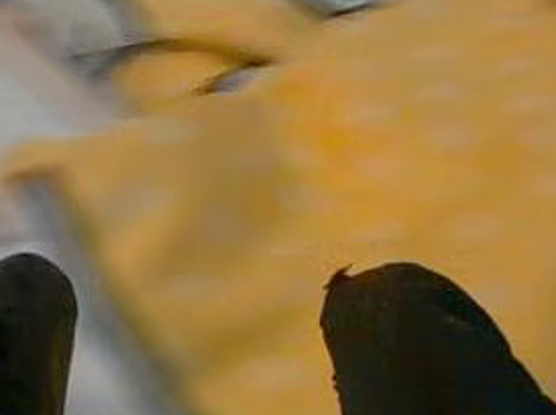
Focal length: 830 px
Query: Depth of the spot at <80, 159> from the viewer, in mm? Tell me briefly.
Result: Roughly 227 mm from the viewpoint.
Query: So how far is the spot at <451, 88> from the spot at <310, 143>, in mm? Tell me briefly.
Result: Just about 51 mm.
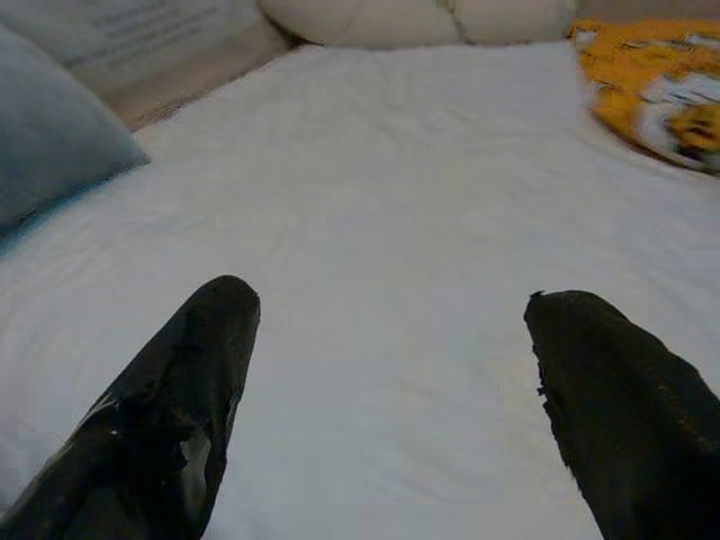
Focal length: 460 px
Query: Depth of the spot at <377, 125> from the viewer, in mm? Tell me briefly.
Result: Roughly 741 mm from the viewpoint.
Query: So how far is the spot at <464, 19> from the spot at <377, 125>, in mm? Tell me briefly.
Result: Just about 537 mm.
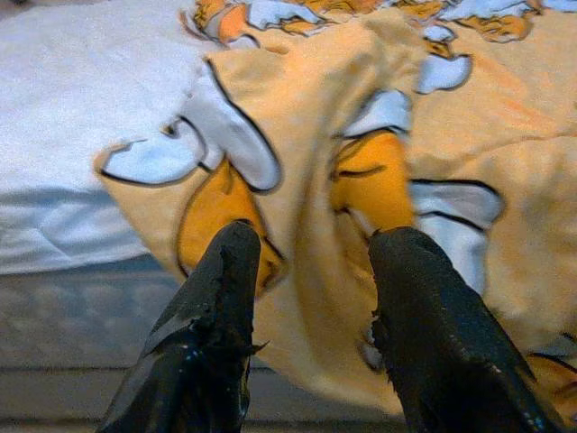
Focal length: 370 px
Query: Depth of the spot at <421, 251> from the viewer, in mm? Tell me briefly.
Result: Roughly 82 mm from the viewpoint.
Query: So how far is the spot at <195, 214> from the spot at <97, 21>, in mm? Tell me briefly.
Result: Just about 946 mm.
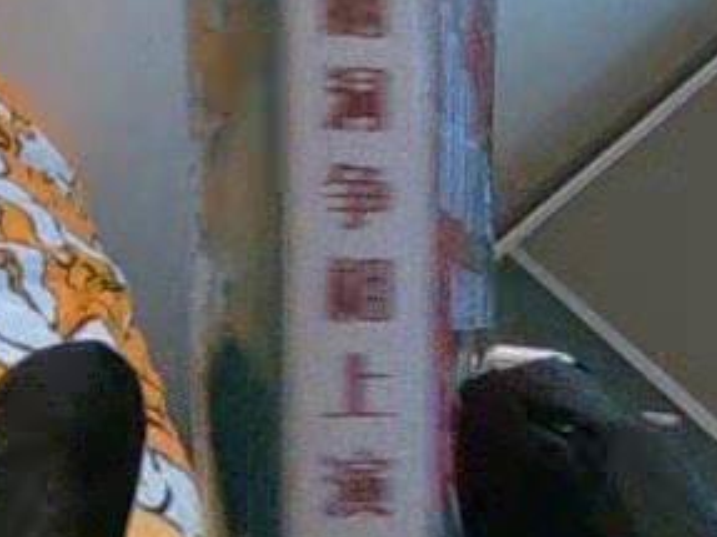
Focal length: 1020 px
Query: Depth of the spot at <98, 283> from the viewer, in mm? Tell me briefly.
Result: Roughly 1046 mm from the viewpoint.
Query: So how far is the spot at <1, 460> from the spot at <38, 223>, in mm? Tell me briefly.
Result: Just about 1002 mm.
